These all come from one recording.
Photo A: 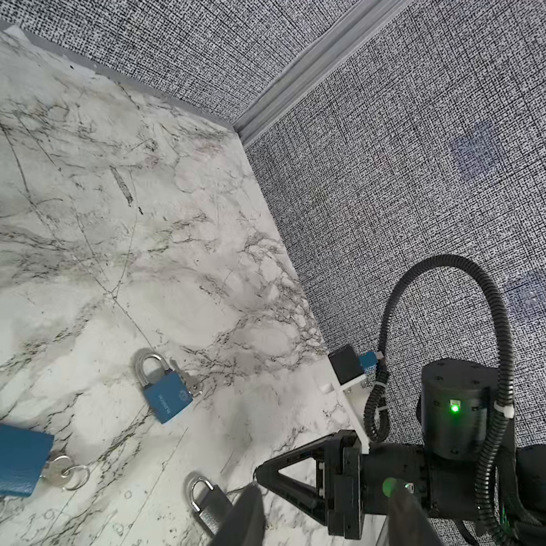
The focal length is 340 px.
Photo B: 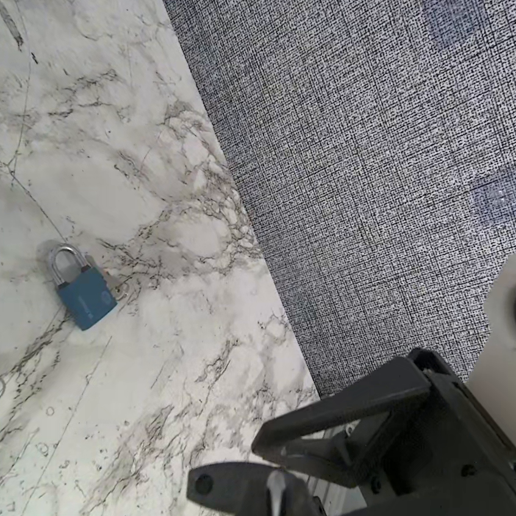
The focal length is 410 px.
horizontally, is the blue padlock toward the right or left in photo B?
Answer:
Left
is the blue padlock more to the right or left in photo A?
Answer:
Left
